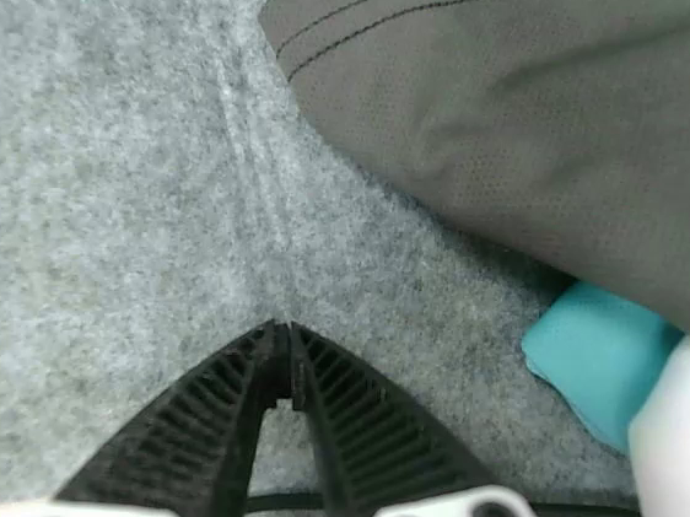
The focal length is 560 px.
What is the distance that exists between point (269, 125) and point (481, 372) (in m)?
0.08

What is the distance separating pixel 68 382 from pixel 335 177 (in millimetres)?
81

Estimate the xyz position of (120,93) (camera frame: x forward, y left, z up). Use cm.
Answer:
(12.9, 5.2, 3.8)

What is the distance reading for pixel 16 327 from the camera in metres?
0.13

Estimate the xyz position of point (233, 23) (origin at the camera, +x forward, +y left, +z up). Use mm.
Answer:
(134, 27, 56)

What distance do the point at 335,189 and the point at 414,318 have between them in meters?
0.04

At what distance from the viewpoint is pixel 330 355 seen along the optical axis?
11.5 centimetres

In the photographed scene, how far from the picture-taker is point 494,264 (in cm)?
14.2

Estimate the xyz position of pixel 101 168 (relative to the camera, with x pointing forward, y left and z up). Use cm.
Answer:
(12.9, 5.7, 2.1)

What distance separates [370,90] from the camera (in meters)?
0.13

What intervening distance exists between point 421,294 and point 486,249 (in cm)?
2.0

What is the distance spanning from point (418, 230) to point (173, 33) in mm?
75

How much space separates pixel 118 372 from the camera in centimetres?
12.9

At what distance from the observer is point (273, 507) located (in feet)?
0.43

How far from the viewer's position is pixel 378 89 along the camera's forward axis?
0.13m

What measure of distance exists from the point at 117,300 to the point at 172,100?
4.9cm

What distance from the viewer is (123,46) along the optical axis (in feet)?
0.42

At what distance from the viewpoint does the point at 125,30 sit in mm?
129
